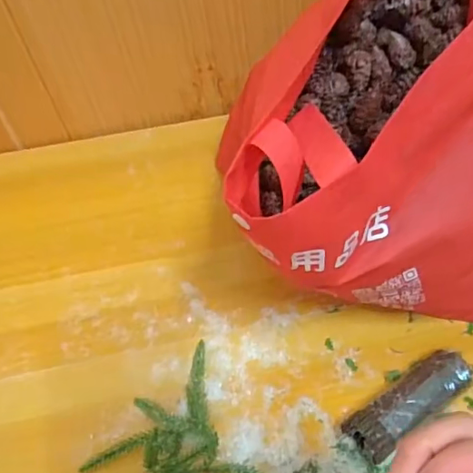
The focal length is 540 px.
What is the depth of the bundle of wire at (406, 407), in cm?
41.5
